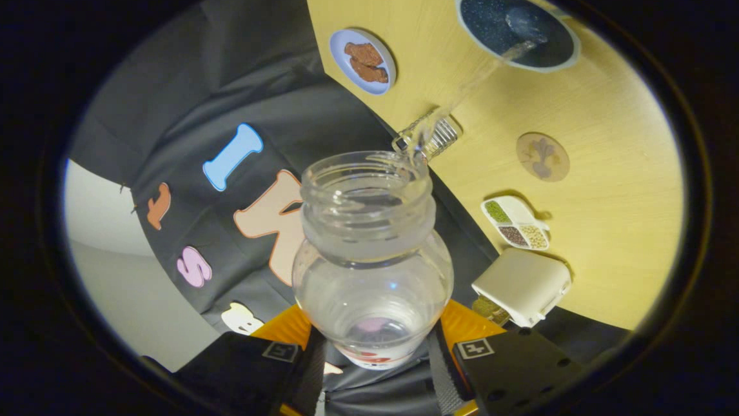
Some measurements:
1. Range to the spot at <241, 118>?
Looks like 63.6 centimetres.
2. Range to the spot at <395, 104>?
Looks like 44.1 centimetres.
3. Range to the spot at <549, 275>?
Looks like 27.0 centimetres.
